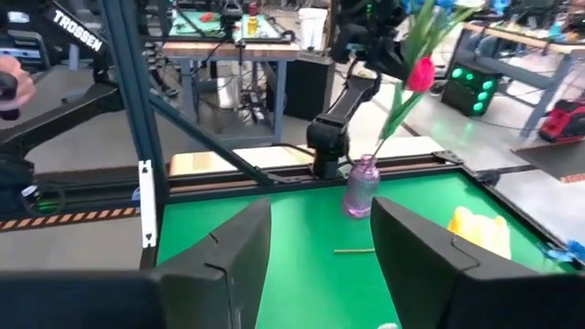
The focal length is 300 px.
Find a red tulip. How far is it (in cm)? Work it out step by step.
Pixel: (421, 79)
Edges: (412, 69), (433, 80)
Apparent span = √((433 - 412)² + (80 - 69)²) = 24 px
Actual span ≈ 3.9 cm
Depth = focal length · actual span / apparent span = 300 · 3.9 / 24 = 48.8 cm
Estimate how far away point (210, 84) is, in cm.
290.7
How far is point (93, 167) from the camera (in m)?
2.01
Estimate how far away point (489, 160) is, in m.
2.54
